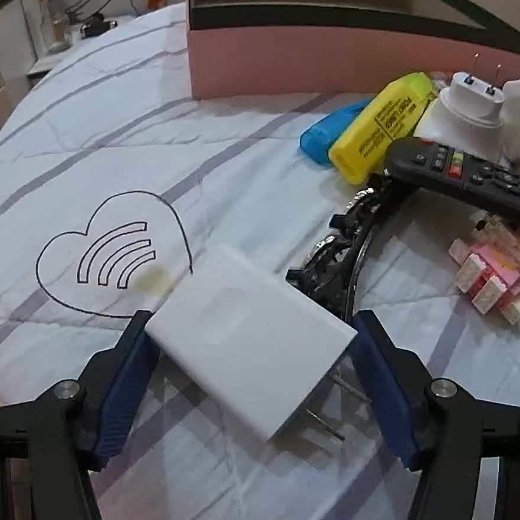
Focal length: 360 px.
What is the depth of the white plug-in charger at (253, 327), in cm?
10.1
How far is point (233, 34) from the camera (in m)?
0.186
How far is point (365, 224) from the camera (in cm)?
13.4
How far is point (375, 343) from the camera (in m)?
0.093
